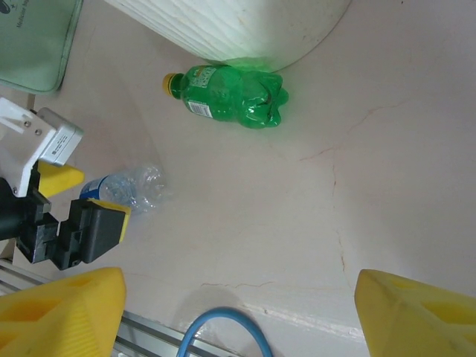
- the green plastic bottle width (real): 5.7 centimeters
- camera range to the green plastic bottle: 29.9 centimeters
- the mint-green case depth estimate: 52.7 centimeters
